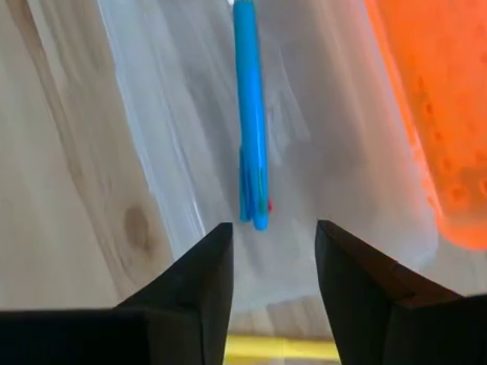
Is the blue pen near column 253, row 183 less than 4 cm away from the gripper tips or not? No.
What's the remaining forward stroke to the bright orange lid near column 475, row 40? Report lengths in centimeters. About 10.4 cm.
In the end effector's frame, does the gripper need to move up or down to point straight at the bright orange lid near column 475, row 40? Up.
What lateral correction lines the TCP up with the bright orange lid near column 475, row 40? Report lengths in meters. Right: 0.119 m.
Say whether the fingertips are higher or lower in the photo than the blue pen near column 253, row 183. Lower.
